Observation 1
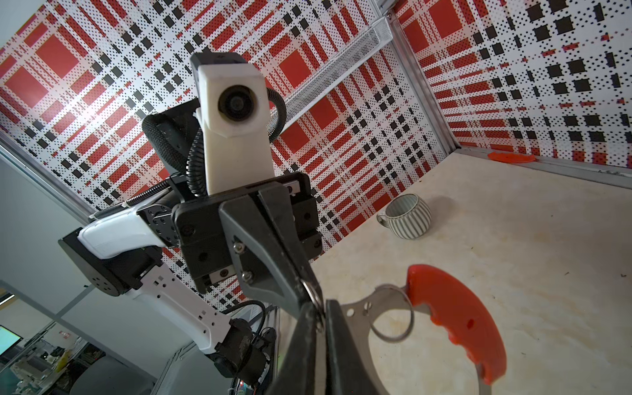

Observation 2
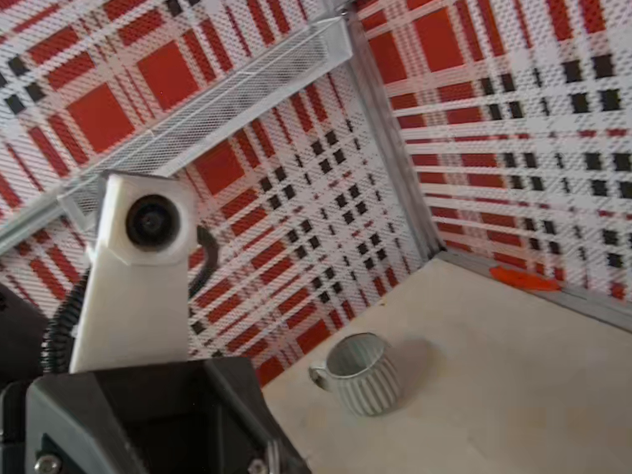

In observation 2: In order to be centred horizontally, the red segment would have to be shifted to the right.
